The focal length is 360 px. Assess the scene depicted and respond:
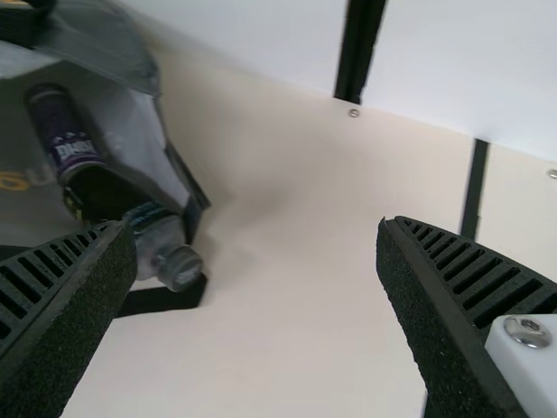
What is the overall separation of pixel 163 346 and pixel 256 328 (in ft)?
0.294

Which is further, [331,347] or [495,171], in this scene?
[495,171]

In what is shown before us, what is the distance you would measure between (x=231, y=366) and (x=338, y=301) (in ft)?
0.394

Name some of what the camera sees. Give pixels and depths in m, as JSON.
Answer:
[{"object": "can", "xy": [64, 139], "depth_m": 0.394}]

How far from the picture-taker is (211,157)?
0.445m

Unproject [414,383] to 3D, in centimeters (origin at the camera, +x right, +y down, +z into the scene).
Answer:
(12.4, 15.8, 32.0)

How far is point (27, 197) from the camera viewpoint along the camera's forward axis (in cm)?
39.7

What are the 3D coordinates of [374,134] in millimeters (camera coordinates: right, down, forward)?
(125, -98, 461)

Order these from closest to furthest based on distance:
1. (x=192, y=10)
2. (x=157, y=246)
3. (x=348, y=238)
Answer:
(x=157, y=246) < (x=348, y=238) < (x=192, y=10)

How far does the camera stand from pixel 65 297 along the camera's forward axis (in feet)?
0.252

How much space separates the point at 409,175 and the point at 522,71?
6.11 inches

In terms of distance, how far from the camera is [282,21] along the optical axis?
42.6 cm

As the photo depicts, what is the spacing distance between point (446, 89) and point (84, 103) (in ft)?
1.515

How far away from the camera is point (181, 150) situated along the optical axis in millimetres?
451

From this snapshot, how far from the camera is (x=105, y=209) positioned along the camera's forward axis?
34.0 centimetres

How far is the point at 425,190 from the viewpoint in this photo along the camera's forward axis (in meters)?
0.419

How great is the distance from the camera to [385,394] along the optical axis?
31.6 centimetres
